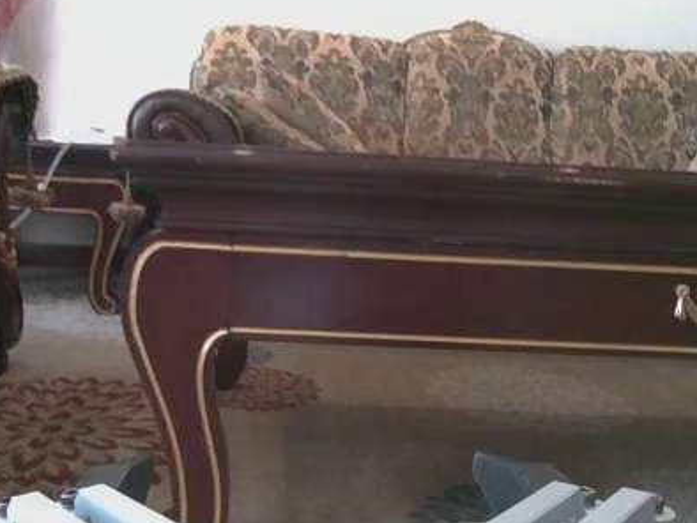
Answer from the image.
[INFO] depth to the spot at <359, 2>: 2.79m
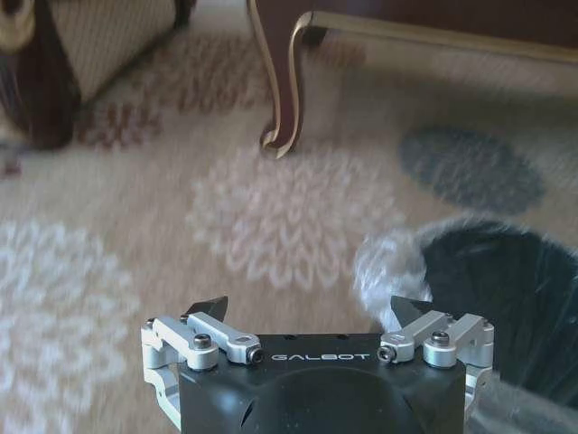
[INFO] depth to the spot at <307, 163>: 0.86m
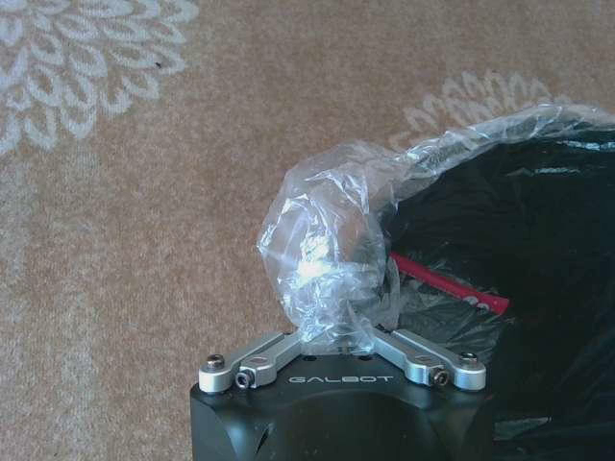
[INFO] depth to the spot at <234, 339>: 0.41m
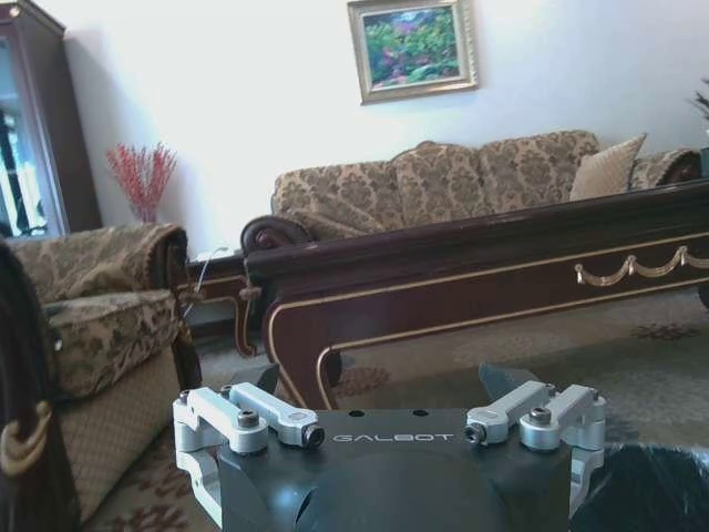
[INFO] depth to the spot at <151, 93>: 2.78m
